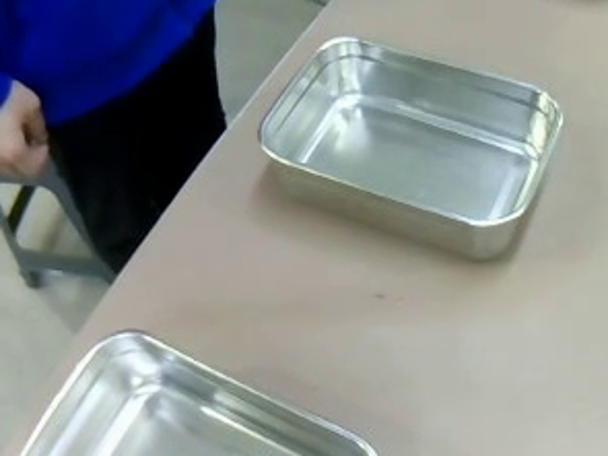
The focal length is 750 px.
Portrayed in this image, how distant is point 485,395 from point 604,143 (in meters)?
0.224

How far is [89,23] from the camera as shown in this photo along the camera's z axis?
71.9 cm

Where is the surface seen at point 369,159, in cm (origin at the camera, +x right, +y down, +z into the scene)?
(4.7, -4.9, 53.7)

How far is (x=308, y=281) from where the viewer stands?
485 mm

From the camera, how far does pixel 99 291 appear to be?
1607mm

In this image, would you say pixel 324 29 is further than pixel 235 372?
Yes

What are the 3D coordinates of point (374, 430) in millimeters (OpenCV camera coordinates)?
(39, 117, 421)

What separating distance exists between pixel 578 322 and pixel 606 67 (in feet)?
0.799

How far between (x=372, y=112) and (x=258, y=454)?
0.892 ft

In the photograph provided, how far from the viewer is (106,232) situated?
3.615ft

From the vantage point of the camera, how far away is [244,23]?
2.035 metres

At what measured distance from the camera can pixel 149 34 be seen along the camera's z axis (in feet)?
2.594

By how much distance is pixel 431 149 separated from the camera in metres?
0.536

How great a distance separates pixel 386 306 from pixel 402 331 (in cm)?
2.1

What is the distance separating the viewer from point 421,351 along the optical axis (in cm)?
44.6

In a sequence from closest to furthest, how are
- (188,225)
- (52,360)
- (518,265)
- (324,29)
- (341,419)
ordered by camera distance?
(341,419) < (518,265) < (188,225) < (324,29) < (52,360)

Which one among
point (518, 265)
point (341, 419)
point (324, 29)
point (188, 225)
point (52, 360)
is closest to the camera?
point (341, 419)

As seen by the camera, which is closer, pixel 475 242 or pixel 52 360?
pixel 475 242

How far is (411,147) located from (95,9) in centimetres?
37.3

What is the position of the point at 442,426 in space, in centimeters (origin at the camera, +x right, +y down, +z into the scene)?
(7.8, 11.5, 41.7)

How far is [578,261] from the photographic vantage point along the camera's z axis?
0.468m

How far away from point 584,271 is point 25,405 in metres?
1.318

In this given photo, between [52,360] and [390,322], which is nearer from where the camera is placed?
[390,322]
